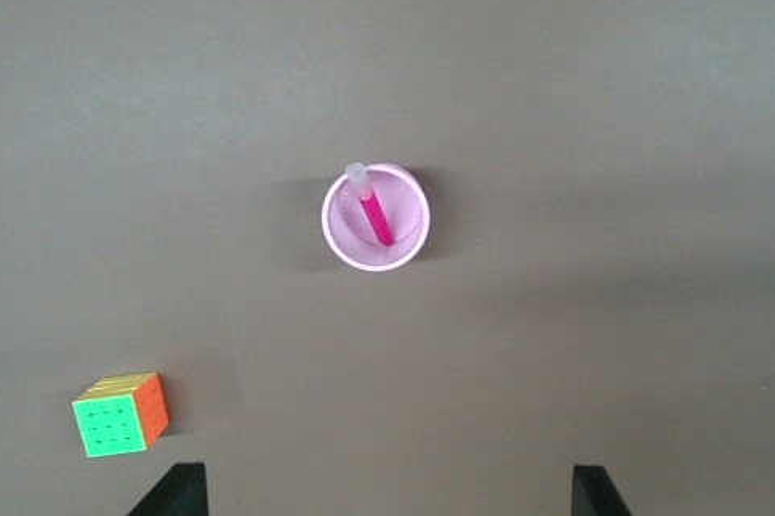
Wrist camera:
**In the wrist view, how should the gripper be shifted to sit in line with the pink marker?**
0.050m to the left, then 0.109m up.

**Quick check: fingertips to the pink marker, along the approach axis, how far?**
0.348m.

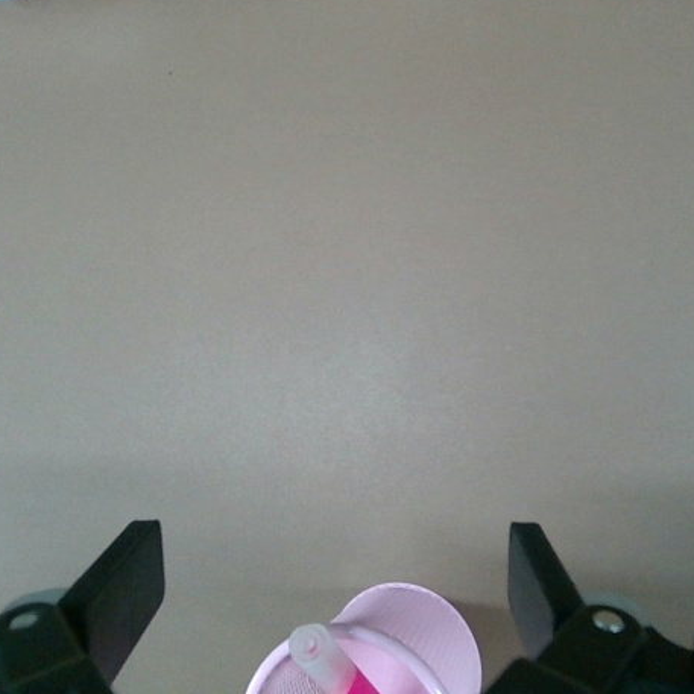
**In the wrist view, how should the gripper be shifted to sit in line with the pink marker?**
0.010m to the left, then 0.054m down.

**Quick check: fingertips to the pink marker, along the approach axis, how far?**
0.040m.

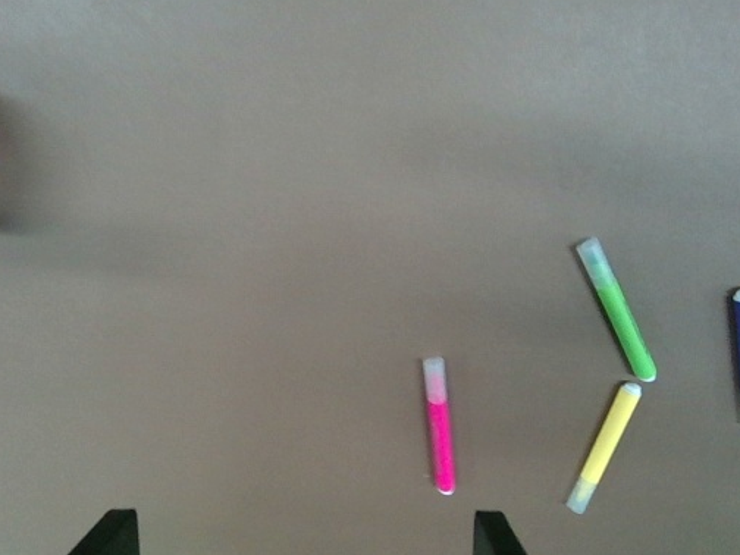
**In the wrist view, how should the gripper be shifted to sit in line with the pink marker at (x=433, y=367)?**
0.081m to the right, then 0.009m up.

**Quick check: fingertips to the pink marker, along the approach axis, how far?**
0.280m.

